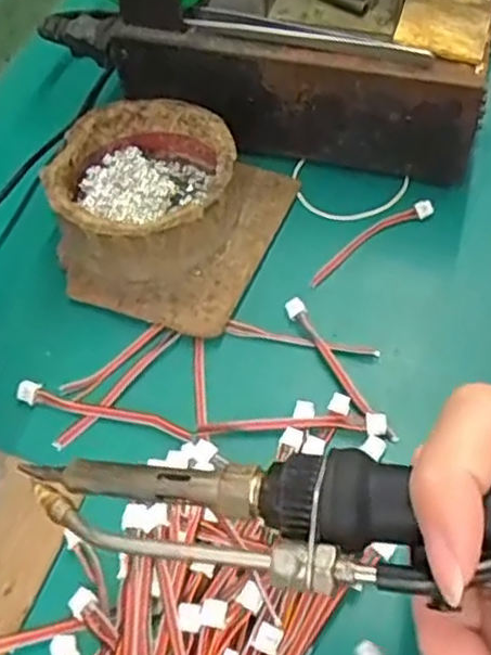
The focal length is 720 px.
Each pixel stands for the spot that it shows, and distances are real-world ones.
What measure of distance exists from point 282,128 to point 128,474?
0.712 feet

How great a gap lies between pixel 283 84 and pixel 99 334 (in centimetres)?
14.2

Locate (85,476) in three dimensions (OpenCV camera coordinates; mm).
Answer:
(-40, 36, 191)

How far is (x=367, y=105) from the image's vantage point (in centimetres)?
32.4

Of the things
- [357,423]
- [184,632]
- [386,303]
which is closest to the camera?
[184,632]

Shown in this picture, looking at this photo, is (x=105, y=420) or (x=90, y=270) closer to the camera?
(x=105, y=420)

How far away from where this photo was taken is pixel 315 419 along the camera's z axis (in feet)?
0.961

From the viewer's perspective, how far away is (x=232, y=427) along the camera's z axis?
29.6 centimetres

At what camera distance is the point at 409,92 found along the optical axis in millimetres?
309

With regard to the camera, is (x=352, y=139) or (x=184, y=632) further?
(x=352, y=139)

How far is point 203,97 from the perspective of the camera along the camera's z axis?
34.8cm

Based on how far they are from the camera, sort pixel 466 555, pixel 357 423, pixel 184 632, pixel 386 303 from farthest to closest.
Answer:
pixel 386 303
pixel 357 423
pixel 184 632
pixel 466 555

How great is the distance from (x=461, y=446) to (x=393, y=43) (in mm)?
215

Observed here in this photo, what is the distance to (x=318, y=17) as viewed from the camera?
326 millimetres

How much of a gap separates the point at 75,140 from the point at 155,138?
4.3cm

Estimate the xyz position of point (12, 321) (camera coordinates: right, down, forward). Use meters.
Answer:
(-0.104, -0.004, 0.336)

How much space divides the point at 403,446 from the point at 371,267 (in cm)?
8.8

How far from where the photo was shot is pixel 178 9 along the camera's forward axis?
31.5cm

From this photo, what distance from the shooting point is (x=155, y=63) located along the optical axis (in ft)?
1.113

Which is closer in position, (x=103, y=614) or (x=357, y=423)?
(x=103, y=614)

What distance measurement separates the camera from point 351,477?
0.171 metres

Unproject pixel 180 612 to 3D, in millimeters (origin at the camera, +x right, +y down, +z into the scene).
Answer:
(-20, 91, 251)

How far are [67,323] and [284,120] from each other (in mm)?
140
